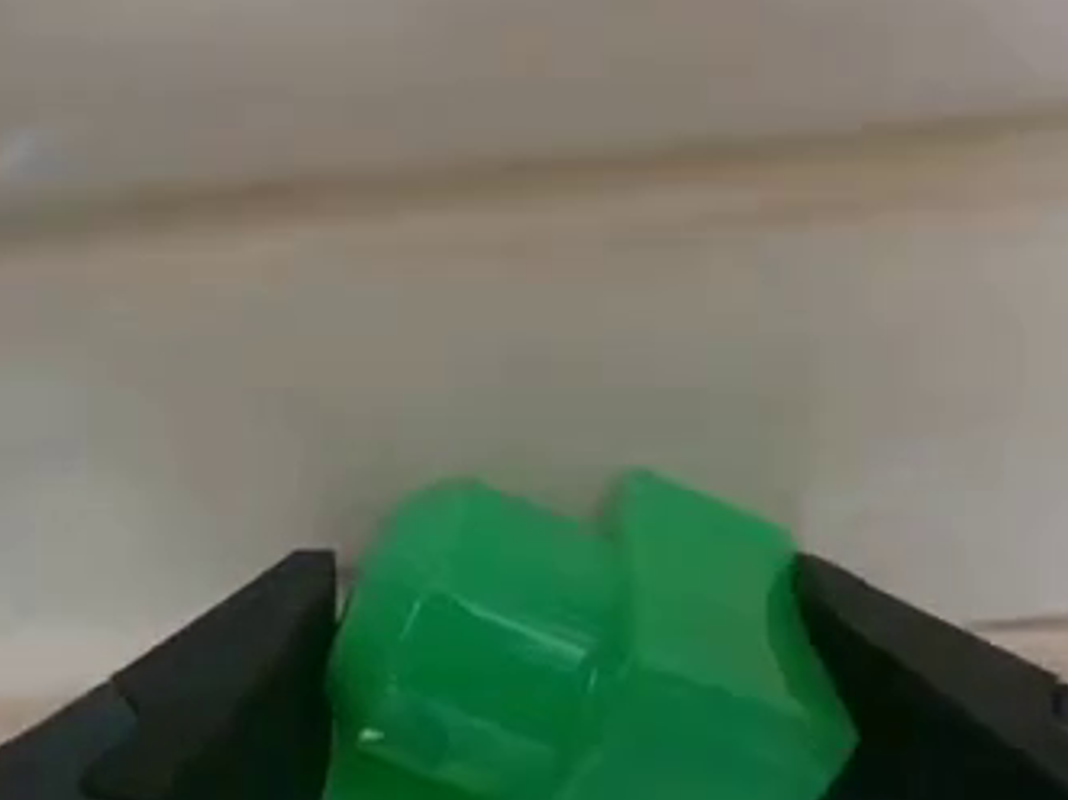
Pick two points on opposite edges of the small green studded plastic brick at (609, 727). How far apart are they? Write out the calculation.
Actual size ≈ 4.2 cm
Edge pixels: (337, 727), (850, 727)
Size in the image = 850 − 337 = 513 px
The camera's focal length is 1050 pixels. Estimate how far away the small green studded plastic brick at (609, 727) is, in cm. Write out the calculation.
Distance from the camera = focal length × actual size / size in the image = 1050 × 4.2 / 513 = 8.6 cm
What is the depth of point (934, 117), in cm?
8.9
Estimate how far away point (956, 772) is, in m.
0.071
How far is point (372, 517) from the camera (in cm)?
10.9
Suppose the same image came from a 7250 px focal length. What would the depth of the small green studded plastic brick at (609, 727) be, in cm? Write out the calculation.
Distance from the camera = focal length × actual size / size in the image = 7250 × 4.2 / 513 = 59.4 cm
